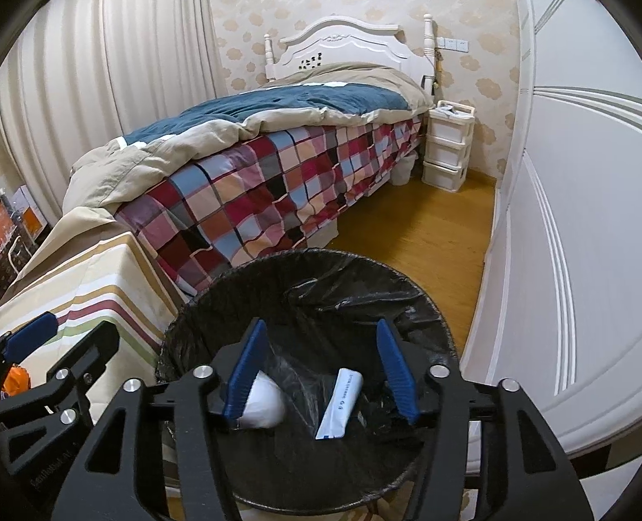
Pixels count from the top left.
How much distance separates the camera from the black liner at <224, 282>?
(1) 19.0 centimeters
(2) 13.3 centimeters
(3) 27.2 centimeters
(3) 27.2 centimeters
Along the viewing direction, how far away is the white crumpled wad at <266, 399>?
(1) 86.5 centimeters
(2) 23.1 centimeters
(3) 44.7 centimeters
(2) 23.1 centimeters
What's the camera's distance to the spot at <165, 294>?
(1) 60.5 centimeters
(2) 29.0 centimeters
(3) 126.1 centimeters
(4) 13.9 centimeters
(2) 29.0 centimeters
i need the depth for the spot at <368, 413>
(1) 23.4 centimeters
(2) 11.0 centimeters
(1) 23.4 centimeters
How far back from the lens is the spot at <321, 272>?
(1) 62.0 centimeters
(2) 14.1 centimeters
(3) 29.6 centimeters
(4) 130.0 centimeters
(3) 29.6 centimeters
Is it the spot at <298, 142> or the spot at <229, 121> that's closer to the camera?
(1) the spot at <229, 121>
(2) the spot at <298, 142>
(1) the spot at <229, 121>
How far away from the viewer does the spot at <237, 214> sit?
(1) 54.1 centimeters
(2) 112.7 centimeters
(1) 54.1 centimeters
How far away from the viewer does the spot at <183, 99> sit?
(1) 160.3 centimeters
(2) 94.3 centimeters
(1) 160.3 centimeters
